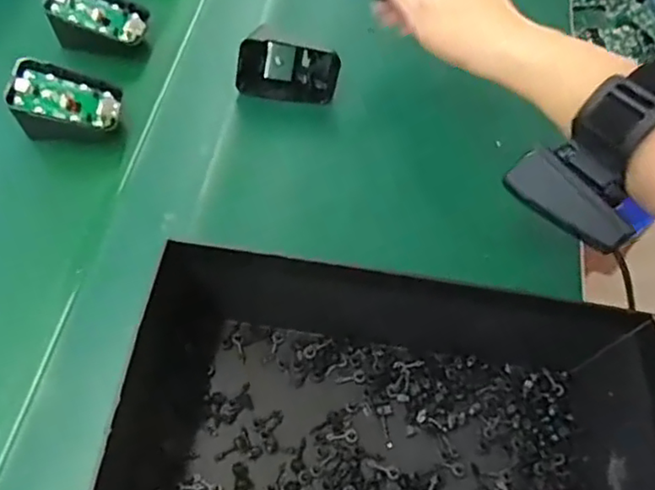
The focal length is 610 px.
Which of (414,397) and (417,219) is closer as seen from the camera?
(414,397)

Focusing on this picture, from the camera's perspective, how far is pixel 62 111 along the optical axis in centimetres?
38.5

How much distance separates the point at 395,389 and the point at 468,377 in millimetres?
43

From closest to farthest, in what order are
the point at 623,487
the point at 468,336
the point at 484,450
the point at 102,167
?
1. the point at 623,487
2. the point at 484,450
3. the point at 468,336
4. the point at 102,167

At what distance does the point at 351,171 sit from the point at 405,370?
0.543 ft

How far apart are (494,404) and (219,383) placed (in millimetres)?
151

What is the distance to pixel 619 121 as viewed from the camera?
12.49 inches

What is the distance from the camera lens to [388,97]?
45.2 cm

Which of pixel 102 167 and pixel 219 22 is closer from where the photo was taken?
pixel 102 167

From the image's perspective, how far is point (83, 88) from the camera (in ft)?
1.301

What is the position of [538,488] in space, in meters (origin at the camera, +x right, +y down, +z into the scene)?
(0.108, 0.125, 0.324)

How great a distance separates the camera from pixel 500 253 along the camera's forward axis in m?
0.432

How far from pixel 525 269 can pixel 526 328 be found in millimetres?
70

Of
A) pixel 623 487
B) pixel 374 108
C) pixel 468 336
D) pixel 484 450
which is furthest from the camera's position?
pixel 374 108

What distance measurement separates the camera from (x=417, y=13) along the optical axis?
0.371m

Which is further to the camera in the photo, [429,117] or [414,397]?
[429,117]

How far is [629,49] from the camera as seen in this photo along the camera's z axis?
72.7 centimetres

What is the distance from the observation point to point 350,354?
0.347 m

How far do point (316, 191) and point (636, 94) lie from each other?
210 mm

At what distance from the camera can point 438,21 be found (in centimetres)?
36.7

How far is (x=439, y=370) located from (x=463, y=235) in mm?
131

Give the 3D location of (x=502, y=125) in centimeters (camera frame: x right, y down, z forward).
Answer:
(12.4, -8.5, 44.2)

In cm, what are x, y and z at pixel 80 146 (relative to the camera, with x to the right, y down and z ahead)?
(-16.7, -6.7, 40.5)
